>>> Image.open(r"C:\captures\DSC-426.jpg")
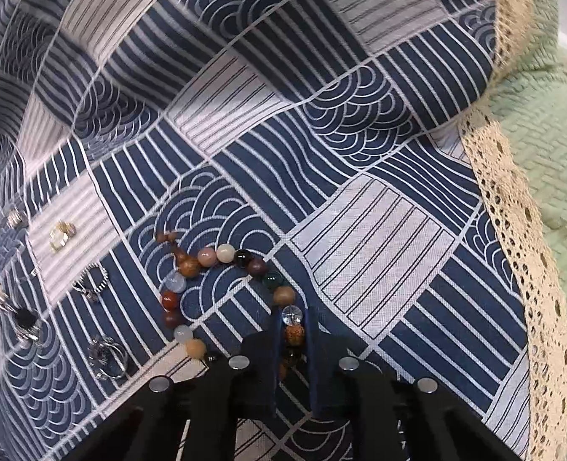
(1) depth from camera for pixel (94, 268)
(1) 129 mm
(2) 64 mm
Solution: 1
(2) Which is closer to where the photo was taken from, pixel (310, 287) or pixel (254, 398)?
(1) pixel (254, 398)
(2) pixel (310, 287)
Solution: 1
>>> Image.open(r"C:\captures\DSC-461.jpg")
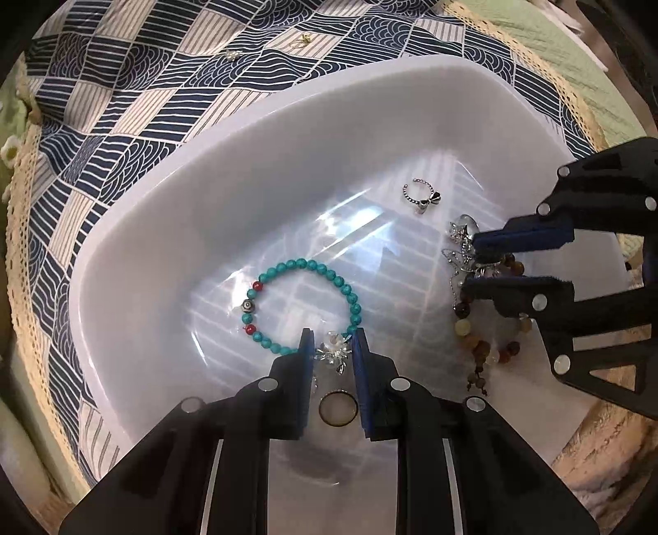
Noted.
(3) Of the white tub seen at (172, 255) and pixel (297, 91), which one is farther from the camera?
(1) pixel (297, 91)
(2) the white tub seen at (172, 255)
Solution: 2
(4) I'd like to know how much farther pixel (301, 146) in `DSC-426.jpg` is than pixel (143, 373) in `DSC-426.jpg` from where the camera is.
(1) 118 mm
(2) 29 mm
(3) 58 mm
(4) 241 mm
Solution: 3
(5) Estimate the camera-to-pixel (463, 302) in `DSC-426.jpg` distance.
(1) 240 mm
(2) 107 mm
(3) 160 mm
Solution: 2
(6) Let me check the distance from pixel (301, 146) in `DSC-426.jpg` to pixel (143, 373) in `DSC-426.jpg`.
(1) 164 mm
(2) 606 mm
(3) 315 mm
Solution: 1
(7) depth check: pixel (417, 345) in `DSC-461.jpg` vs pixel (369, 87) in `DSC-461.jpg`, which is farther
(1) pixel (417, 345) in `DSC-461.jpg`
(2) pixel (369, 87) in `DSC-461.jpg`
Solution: 1
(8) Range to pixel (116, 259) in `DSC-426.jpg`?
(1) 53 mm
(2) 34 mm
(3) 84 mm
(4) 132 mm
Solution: 4
